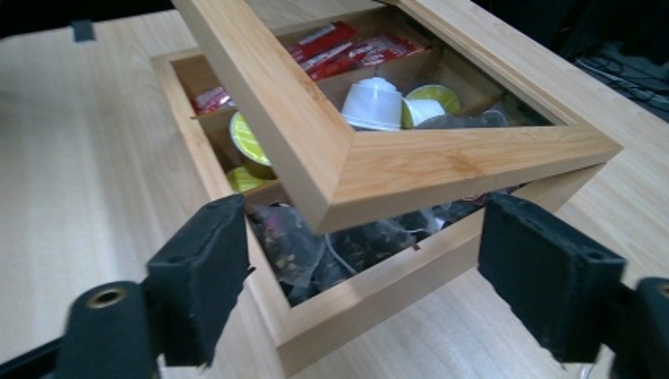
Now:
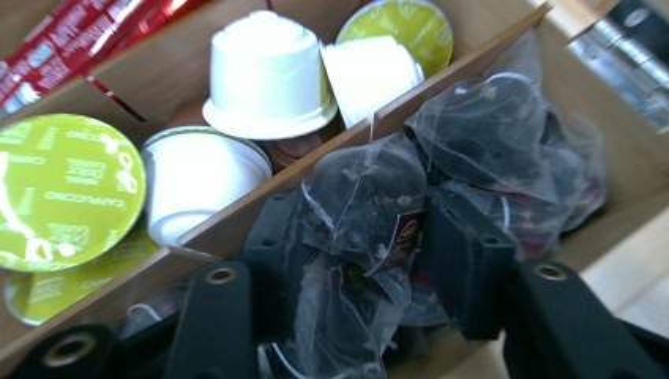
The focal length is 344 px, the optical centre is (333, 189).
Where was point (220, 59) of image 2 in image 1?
[356, 93]
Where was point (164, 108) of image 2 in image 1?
hidden
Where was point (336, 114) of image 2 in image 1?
[407, 128]
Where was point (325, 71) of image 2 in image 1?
[403, 108]
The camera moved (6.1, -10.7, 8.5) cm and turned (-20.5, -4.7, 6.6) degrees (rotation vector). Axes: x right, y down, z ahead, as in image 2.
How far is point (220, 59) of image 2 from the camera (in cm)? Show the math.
In image 1: (356, 93)
Lens distortion: small
Without the rotation = (356, 93) rotated by (20.5, 4.7, -6.6) degrees = (370, -68)
Disparity in x = 370 - 220 = 150 px
Pixels from centre = 370 - 333 = 37 px
Depth = (focal length × move right - pixels from centre × move ahead) / disparity = (344 × 6.1 - 37 × 8.5) / 150 = (2098.4 - 314.5) / 150 = 1783.9 / 150 = 11.9 cm
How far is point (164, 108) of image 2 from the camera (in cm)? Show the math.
In image 1: hidden, so can't triangulate
Depth by eye ≈ 14.3 cm
